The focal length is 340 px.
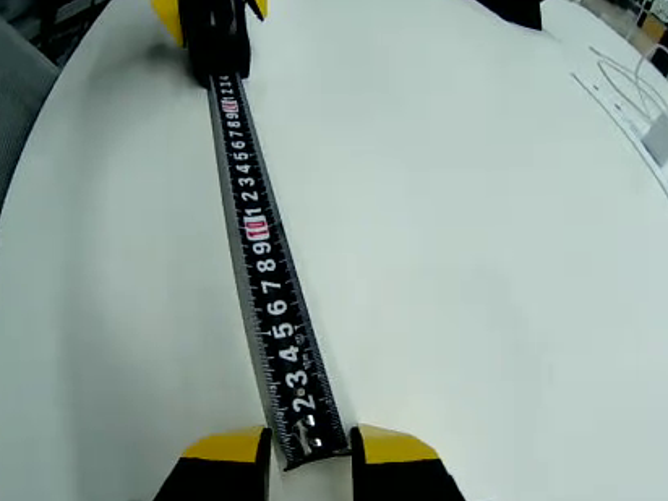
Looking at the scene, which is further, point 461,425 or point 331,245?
point 331,245

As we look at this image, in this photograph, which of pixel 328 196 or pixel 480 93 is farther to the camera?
pixel 480 93

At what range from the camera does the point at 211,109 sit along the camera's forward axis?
208 millimetres

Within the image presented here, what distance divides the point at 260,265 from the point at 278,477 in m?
0.090

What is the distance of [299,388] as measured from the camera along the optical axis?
121 mm

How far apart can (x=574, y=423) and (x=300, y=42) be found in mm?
333

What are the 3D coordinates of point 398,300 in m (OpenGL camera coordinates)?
(0.029, -0.022, -0.153)

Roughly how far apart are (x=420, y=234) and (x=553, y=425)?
0.120m

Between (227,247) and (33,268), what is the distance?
129 mm

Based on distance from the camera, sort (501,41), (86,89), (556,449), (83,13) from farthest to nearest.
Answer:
(83,13) > (501,41) > (86,89) > (556,449)

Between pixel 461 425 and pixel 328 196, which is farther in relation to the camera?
pixel 328 196

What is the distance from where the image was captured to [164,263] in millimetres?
155

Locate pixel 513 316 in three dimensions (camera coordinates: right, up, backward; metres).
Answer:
(0.089, -0.031, -0.152)

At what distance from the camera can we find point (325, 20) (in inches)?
11.42

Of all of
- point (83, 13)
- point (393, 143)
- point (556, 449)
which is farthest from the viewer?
point (83, 13)

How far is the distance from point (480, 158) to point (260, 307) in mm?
164

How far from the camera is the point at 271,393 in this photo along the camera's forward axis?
12.0 centimetres

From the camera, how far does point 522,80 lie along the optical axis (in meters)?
0.266

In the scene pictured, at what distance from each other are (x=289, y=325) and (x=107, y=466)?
0.354 ft

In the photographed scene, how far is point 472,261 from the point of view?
16.6 centimetres

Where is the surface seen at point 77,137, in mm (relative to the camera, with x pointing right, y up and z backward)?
(-196, 93, -202)

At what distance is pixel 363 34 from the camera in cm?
27.6

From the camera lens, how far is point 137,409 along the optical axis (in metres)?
0.121
